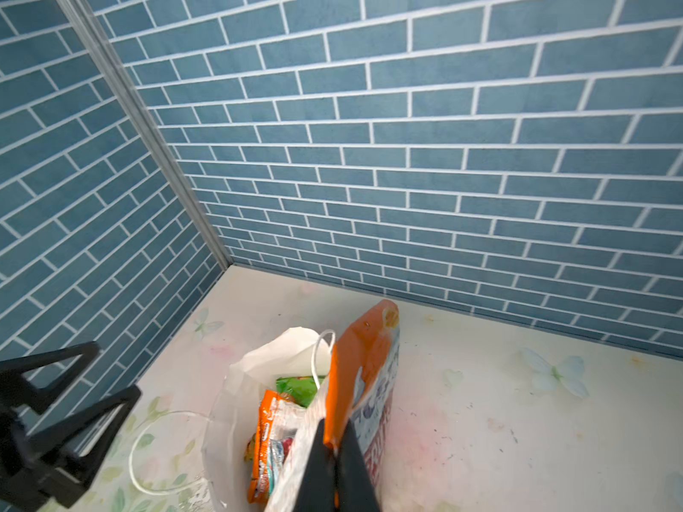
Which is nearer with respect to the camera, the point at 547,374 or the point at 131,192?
the point at 547,374

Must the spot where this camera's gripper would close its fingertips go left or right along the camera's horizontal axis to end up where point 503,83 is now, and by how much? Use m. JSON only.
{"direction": "right", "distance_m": 0.218}

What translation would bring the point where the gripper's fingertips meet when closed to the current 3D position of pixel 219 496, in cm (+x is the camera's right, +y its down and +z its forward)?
(-13.9, 20.9, 22.9)

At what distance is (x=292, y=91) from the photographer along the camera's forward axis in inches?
20.43

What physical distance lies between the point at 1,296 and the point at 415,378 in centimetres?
80.2

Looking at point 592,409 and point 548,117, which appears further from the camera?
point 592,409

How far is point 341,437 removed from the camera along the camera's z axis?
81 millimetres

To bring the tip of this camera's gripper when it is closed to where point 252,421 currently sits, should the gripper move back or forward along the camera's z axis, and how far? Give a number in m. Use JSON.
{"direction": "forward", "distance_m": 0.342}

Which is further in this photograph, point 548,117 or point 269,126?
point 269,126

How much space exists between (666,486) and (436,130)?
24.17 inches

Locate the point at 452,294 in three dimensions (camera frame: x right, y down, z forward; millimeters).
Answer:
(264, 87, 695)

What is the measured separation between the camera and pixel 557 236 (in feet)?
1.666

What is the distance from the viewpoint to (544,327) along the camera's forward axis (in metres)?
0.653

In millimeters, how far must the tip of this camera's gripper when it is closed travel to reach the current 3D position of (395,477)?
512

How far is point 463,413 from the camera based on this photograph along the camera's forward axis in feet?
1.792

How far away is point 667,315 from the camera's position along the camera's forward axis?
52.7 cm

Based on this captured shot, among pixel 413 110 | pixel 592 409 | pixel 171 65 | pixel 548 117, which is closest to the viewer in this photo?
pixel 548 117

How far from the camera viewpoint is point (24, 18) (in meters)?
0.503

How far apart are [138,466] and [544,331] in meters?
0.912

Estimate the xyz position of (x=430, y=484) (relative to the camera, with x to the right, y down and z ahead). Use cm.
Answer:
(15.0, 36.2, 47.7)

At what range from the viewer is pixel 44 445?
7.89 inches

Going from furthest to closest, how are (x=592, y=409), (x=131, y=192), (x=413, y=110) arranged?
(x=131, y=192)
(x=592, y=409)
(x=413, y=110)

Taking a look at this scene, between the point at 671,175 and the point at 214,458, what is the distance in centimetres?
68.3

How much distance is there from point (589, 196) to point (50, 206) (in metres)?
0.954

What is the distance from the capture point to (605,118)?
1.265ft

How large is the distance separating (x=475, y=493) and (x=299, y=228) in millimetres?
611

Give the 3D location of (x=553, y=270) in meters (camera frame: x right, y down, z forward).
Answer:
(0.394, 0.027, 0.553)
